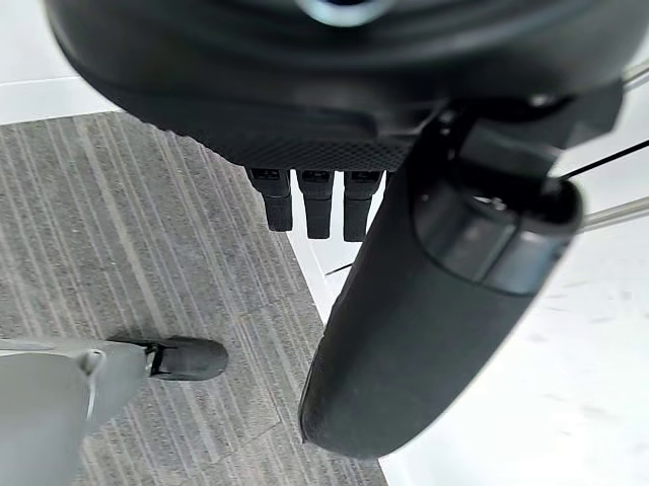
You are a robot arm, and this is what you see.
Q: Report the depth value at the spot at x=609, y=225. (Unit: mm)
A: 182 millimetres.
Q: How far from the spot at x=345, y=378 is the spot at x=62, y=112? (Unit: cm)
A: My estimate is 71.1 centimetres.
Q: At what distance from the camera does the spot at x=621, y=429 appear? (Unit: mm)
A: I'd estimate 215 millimetres.
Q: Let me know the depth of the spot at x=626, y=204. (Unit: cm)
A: It's 17.2 centimetres away.
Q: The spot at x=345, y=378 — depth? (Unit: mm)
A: I'd estimate 66 millimetres.
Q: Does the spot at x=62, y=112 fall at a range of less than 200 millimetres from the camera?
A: nope
